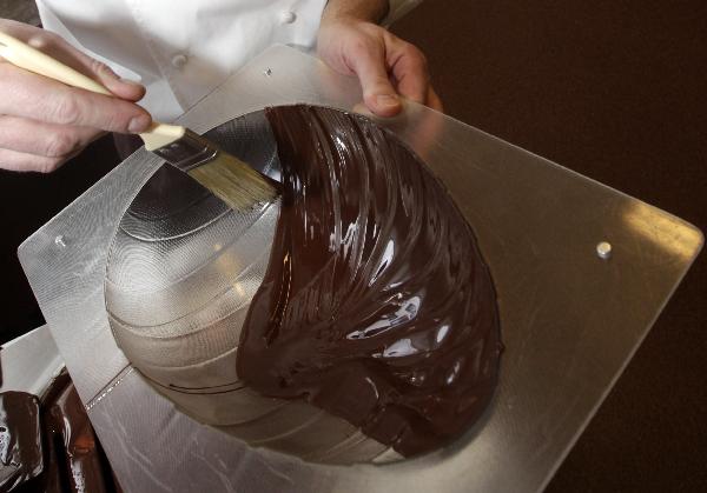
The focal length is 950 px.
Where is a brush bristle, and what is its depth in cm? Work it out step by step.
Location: (235, 182)
Edge pixels: (190, 170), (275, 198)
Span in pixels = √((275 - 190)² + (198 - 170)²) = 89 px
True span ≈ 6.0 cm
Distance = focal length × true span / span in pixels = 950 × 6.0 / 89 = 64.0 cm
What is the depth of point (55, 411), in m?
0.706
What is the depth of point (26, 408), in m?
0.691
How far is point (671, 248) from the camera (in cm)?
51.8
